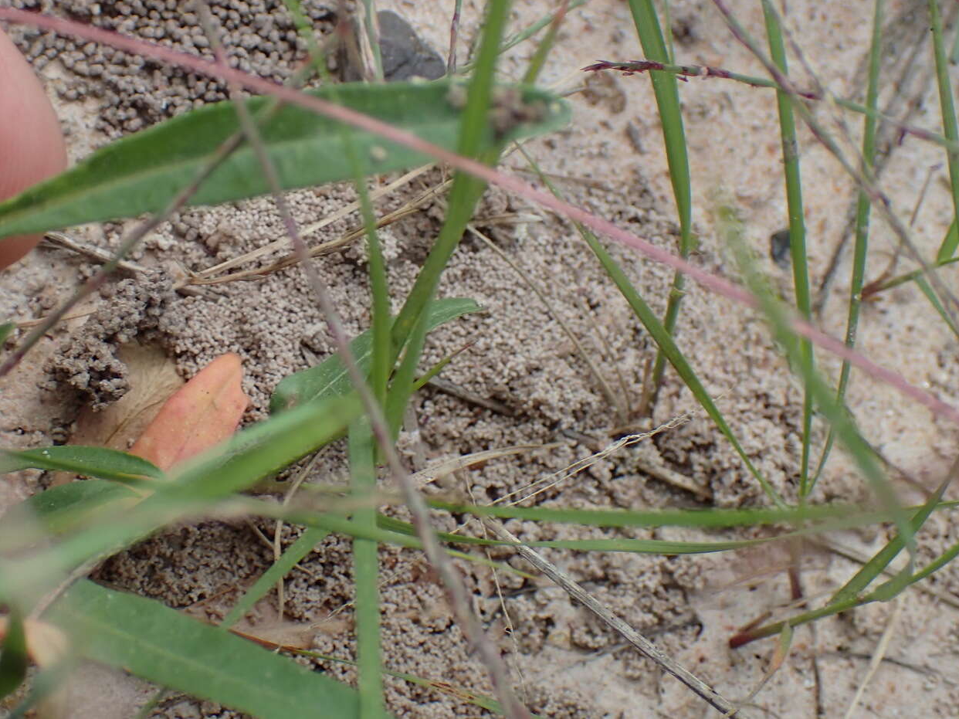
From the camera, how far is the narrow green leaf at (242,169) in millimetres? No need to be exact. Roughly 89 mm.
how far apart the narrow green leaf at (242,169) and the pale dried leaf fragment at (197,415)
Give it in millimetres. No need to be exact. It comes to 35 mm.
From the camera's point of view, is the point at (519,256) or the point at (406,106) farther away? The point at (519,256) is deeper.
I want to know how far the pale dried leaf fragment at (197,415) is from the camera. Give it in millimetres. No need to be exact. 118 mm, roughly.
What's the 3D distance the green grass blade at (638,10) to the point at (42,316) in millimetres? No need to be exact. That's roughly 59 mm.
